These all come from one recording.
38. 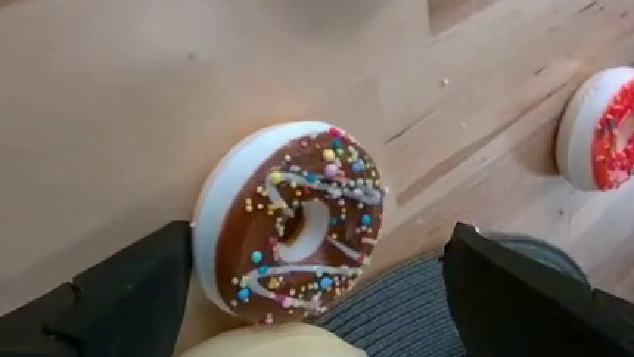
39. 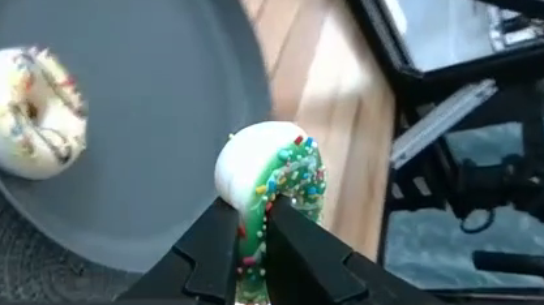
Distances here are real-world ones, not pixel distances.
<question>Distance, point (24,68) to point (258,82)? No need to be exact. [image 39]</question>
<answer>17 centimeters</answer>
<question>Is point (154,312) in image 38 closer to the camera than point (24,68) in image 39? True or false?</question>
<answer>true</answer>
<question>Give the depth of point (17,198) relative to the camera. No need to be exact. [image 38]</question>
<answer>8 centimeters</answer>
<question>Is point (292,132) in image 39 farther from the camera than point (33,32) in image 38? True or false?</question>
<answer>true</answer>
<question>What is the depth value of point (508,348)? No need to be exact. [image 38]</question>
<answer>8 centimeters</answer>
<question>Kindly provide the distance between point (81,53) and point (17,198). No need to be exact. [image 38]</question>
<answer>3 centimeters</answer>
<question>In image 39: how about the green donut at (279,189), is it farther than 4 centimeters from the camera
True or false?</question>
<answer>true</answer>
